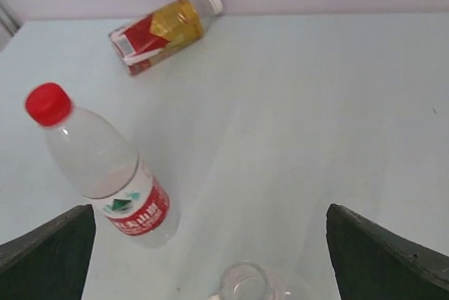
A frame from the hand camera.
Operator: If the red cap located at (48, 104) and the red-white label located at (136, 209) traded places in a tray, with the red-white label located at (136, 209) moving to where the red cap located at (48, 104) is, which way in the image would the red-white label located at (136, 209) move, left or right? Answer in JSON.
Robot: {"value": "left"}
Operator: Would 'it's to the right of the red-white label located at (136, 209)' be a correct hint for locating the red cap located at (48, 104) in this photo? Answer in JSON.
Robot: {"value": "no"}
Operator: Measuring the bottle located at (98, 160)'s sideways offset from the gripper along the camera's left-to-right axis, is it positive or negative? Answer in JSON.
Robot: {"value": "negative"}
Operator: If you pan a magnifier upward starting at the photo's bottom edge, which of the red cap located at (48, 104) or the red-white label located at (136, 209) does it pass over first? Answer in JSON.
Robot: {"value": "the red-white label"}
Operator: If air were blown at the bottle located at (98, 160) from the photo's middle outward, which way would the bottle located at (98, 160) be pushed, left or right? Answer in JSON.
Robot: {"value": "left"}
